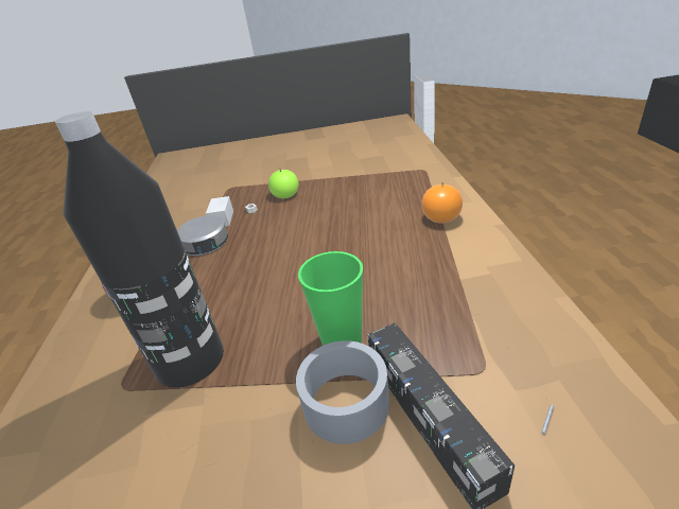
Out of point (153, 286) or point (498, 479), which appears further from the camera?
point (153, 286)

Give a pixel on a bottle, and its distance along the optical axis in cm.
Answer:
(137,255), 40.5 cm

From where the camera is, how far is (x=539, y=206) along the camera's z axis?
6.822 feet

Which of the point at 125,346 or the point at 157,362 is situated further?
the point at 125,346

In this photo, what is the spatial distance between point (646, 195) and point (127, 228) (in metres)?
2.361

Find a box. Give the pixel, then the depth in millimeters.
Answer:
(444, 421), 381 millimeters

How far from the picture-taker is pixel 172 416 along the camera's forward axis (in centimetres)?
47.9

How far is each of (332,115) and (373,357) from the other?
0.912m

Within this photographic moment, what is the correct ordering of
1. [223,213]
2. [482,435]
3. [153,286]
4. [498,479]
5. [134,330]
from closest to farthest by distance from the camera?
[498,479] → [482,435] → [153,286] → [134,330] → [223,213]

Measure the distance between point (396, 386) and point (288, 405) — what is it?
0.123 metres

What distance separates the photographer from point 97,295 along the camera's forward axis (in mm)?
685

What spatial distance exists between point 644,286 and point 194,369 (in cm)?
165.7

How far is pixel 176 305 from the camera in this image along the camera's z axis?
1.488ft

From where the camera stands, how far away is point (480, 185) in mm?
2325

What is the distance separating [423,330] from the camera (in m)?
0.538

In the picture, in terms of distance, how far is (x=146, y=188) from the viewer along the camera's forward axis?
401mm

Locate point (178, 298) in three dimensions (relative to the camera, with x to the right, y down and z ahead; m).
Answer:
(-0.171, 0.047, 0.453)

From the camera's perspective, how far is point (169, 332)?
462 millimetres

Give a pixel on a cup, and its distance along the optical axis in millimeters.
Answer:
[337,303], 461 millimeters

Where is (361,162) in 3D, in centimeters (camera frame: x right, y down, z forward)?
(5.0, -21.3, 98.8)
